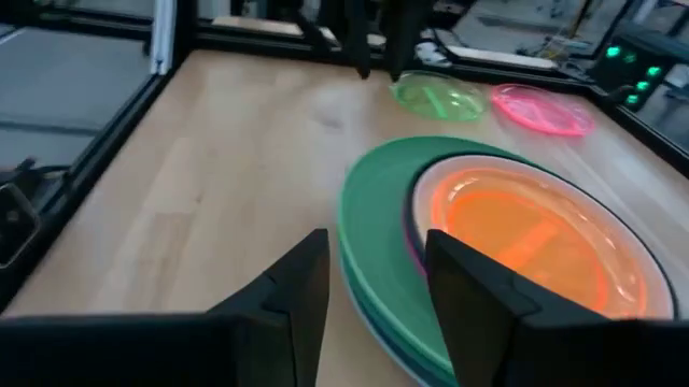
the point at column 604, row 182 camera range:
43.5 cm.
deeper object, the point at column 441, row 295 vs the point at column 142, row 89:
The point at column 142, row 89.
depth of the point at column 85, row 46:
50.7 cm.
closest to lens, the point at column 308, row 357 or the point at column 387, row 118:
The point at column 308, row 357.
